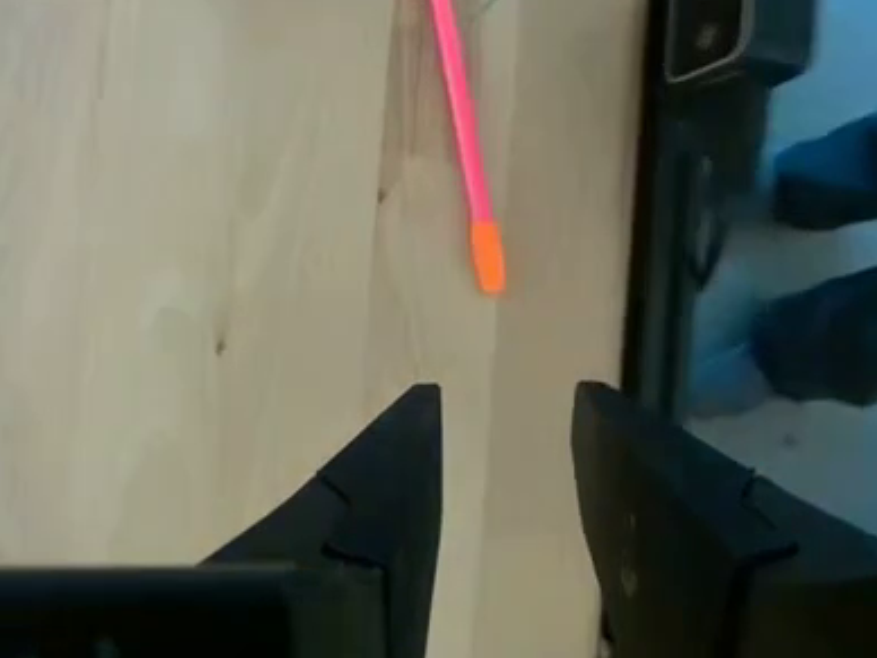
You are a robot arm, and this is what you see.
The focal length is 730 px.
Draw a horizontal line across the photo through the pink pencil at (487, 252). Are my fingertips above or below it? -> Below.
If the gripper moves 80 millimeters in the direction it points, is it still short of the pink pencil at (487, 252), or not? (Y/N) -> Y.
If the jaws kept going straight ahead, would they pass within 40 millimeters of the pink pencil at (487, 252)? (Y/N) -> Y.
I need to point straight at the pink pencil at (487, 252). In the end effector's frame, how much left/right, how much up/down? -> Right: 8 millimeters, down: 20 millimeters.
